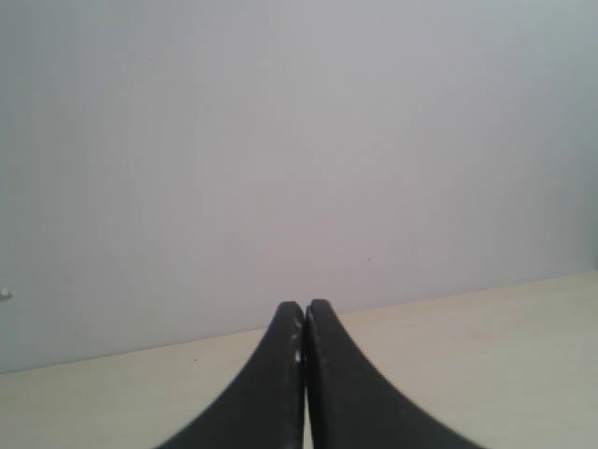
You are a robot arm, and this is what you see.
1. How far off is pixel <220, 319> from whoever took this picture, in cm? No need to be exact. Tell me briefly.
The depth of pixel <220, 319> is 70 centimetres.
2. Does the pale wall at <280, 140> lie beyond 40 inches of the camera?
no
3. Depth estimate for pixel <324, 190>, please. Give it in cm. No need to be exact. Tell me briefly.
The distance from the camera to pixel <324, 190> is 65 centimetres.
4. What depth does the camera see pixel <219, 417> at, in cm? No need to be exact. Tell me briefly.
In camera coordinates, pixel <219, 417> has a depth of 7 centimetres.
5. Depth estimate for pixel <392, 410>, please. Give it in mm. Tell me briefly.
In camera coordinates, pixel <392, 410> has a depth of 72 millimetres.
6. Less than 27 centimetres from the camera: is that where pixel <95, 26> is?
no
